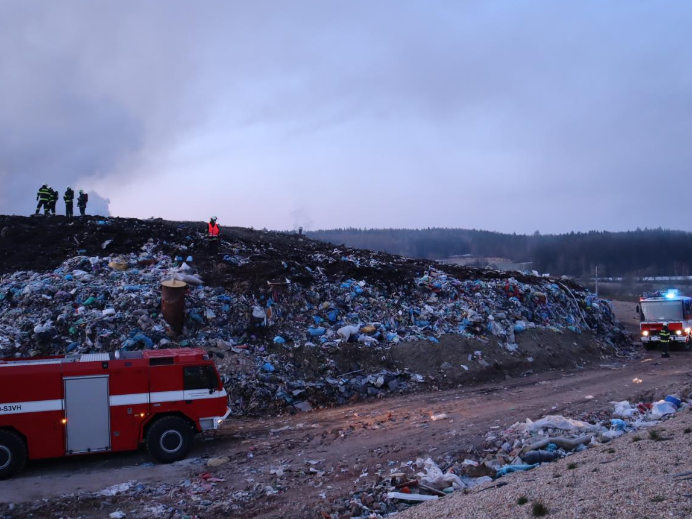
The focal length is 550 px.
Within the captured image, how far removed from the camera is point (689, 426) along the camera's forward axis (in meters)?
8.81

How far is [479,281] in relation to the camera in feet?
73.4

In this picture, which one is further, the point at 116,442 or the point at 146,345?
the point at 146,345

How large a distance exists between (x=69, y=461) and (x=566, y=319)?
753 inches

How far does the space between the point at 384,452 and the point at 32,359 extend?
6560 millimetres

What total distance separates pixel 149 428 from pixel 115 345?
16.7ft

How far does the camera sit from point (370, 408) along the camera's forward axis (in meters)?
13.9

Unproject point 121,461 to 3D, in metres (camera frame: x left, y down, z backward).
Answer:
(4.13, 3.72, -10.23)

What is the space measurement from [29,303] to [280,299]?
278 inches

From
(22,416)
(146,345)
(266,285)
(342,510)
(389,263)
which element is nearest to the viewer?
(342,510)

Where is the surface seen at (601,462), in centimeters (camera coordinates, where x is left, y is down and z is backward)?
(-351, 278, -758)

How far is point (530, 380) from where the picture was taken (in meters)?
17.3

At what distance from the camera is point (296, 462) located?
32.7 ft

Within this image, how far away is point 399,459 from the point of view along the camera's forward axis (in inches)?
387

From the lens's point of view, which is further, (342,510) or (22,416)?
(22,416)

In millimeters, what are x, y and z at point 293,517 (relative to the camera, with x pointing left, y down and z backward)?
(706, 3497, -7509)

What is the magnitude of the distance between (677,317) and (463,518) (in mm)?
20862

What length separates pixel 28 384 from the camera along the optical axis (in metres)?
9.31

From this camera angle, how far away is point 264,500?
8330 mm

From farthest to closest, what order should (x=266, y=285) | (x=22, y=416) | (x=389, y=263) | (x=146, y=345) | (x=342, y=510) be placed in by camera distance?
(x=389, y=263) → (x=266, y=285) → (x=146, y=345) → (x=22, y=416) → (x=342, y=510)

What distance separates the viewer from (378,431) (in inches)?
460

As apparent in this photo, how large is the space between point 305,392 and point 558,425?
647cm

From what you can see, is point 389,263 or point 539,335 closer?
point 539,335
